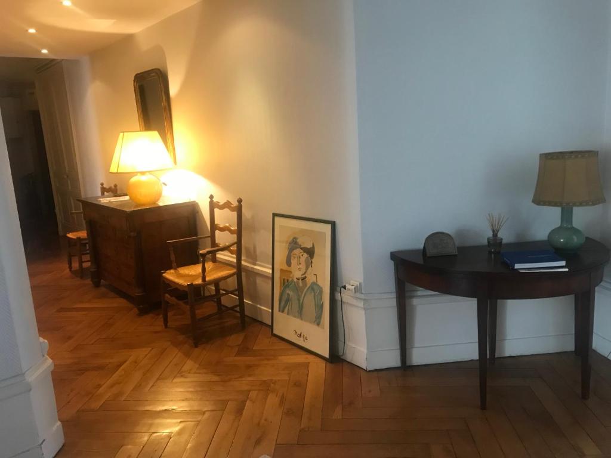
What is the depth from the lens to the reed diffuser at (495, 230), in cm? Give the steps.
Edge pixels: (497, 214), (492, 253)
Actual span across the line of sight ≈ 19.5 cm
Span in pixels = √((497 − 492)² + (253 − 214)²) = 39 px
Focal length ≈ 480 px
Distance from the camera = focal length × actual span / span in pixels = 480 × 19.5 / 39 = 240.0 cm
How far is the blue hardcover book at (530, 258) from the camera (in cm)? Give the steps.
Edge pixels: (503, 260), (564, 258)
Actual span across the line of sight ≈ 26.7 cm
Span in pixels = √((564 − 503)² + (260 − 258)²) = 61 px
Distance from the camera = focal length × actual span / span in pixels = 480 × 26.7 / 61 = 210.1 cm
